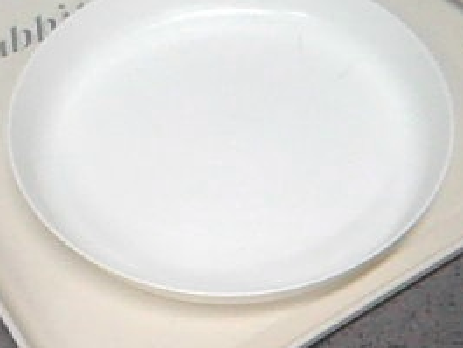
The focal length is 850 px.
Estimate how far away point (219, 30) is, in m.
0.404
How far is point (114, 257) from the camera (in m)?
0.334
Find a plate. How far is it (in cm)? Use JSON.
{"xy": [229, 133], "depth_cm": 37.0}
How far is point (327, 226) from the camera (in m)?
0.342
